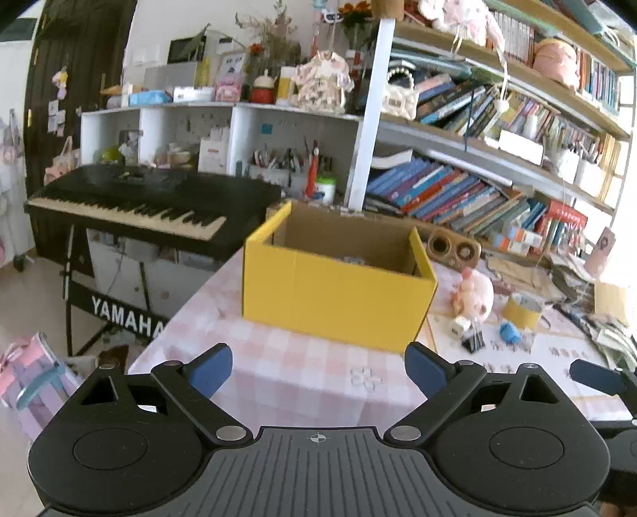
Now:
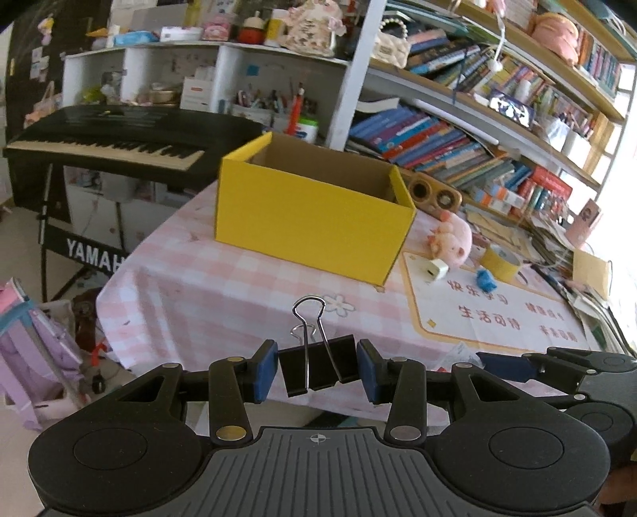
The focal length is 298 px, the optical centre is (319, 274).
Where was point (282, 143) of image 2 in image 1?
[302, 214]
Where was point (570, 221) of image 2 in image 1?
[588, 251]
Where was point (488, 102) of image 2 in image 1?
[498, 143]
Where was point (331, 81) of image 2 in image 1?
[345, 137]
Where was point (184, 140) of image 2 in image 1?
[205, 207]
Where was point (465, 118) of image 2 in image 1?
[478, 162]
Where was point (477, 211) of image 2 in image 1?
[497, 256]
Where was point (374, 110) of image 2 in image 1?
[389, 165]
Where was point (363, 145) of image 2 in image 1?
[381, 201]
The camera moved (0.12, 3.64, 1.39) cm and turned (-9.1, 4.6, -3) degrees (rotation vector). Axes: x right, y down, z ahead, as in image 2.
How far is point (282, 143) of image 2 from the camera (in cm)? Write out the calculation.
Same point in image 1: (302, 214)
Lens distortion: too large to triangulate
Depth by eye ≈ 49.0 cm
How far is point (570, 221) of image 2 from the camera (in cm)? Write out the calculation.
Same point in image 1: (588, 251)
Lens distortion: too large to triangulate
Depth by eye ≈ 78.3 cm
